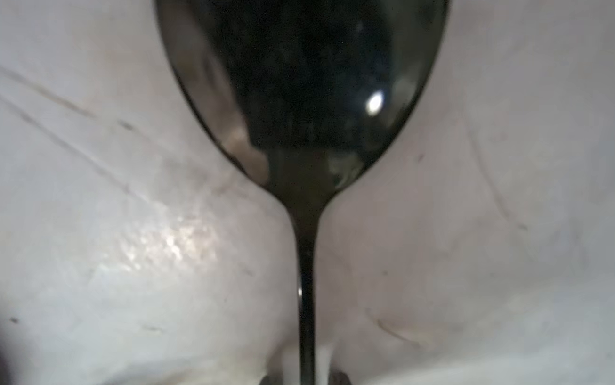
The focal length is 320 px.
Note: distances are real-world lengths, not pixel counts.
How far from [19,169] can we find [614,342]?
0.504 ft

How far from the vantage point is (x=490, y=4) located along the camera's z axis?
0.054 meters

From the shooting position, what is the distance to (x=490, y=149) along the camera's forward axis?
6.4 cm

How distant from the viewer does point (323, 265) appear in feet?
0.247

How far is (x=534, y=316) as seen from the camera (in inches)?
3.27

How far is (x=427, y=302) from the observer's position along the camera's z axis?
0.265 feet

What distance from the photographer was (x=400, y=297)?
3.14 inches

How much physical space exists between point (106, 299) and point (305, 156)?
2.45 inches

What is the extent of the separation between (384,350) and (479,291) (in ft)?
0.098

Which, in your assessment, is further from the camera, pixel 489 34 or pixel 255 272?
pixel 255 272

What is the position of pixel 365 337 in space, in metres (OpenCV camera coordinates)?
(0.016, 0.038, 0.086)

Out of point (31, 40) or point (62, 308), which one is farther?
point (62, 308)

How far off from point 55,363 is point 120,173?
6.4 cm

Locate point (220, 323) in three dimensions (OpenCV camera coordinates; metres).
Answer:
(-0.023, 0.033, 0.083)

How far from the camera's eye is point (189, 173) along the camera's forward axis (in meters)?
0.066

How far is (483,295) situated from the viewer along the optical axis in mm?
80

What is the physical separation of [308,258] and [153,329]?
47mm

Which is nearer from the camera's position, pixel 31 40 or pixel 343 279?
pixel 31 40

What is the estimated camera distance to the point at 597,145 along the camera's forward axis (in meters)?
0.064

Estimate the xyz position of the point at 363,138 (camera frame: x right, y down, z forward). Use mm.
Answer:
(11, -10, 62)

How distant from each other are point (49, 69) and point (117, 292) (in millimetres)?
49
